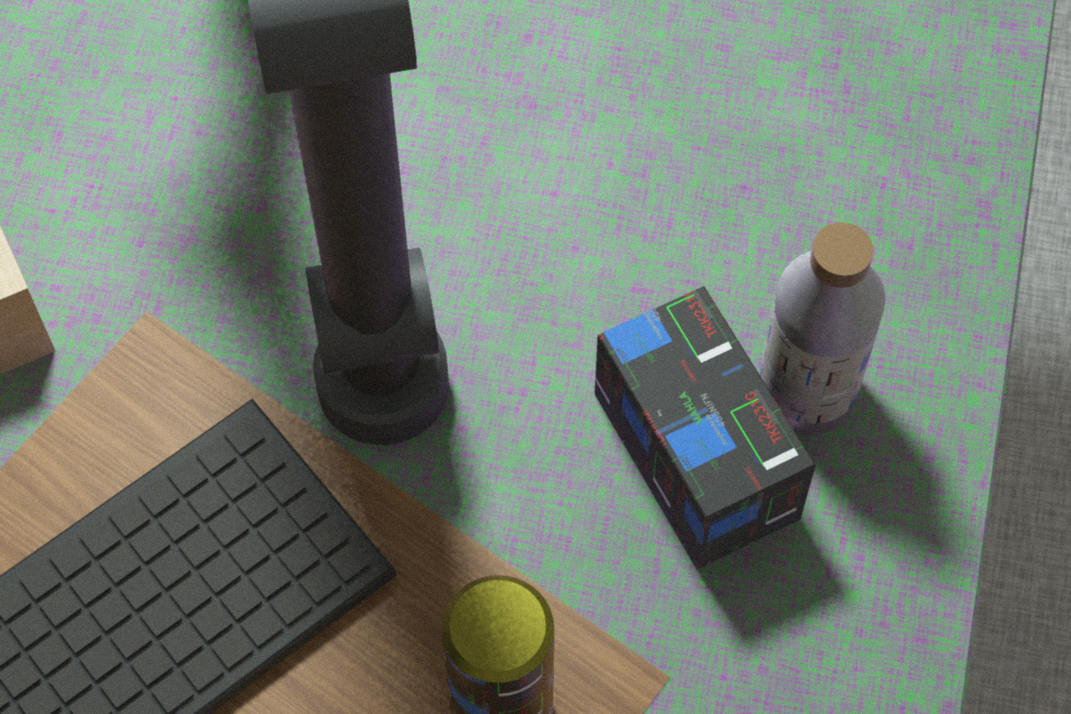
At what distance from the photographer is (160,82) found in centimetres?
131.6

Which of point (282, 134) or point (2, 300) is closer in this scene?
point (2, 300)

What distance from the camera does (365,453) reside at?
120.7 cm

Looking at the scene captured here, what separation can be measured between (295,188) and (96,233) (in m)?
0.118

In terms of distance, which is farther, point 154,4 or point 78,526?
point 154,4

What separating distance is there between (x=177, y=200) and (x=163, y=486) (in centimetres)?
19.1

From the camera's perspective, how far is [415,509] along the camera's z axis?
1.191 m

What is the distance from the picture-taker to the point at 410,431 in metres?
1.198

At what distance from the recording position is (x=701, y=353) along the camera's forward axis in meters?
1.150

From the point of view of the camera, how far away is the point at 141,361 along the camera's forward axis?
48.48 inches

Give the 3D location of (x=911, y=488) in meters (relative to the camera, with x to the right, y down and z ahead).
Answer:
(0.206, 0.072, 1.196)

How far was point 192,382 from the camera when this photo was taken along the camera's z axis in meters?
1.225

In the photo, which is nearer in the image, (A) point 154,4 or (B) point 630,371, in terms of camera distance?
(B) point 630,371

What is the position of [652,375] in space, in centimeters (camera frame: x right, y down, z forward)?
(6.1, 1.0, 114.4)

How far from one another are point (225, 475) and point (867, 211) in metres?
0.402

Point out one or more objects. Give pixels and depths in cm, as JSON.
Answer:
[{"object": "box", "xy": [702, 427], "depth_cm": 113.1}]

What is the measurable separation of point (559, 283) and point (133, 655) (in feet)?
1.049

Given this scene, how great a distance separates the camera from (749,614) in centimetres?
116.4
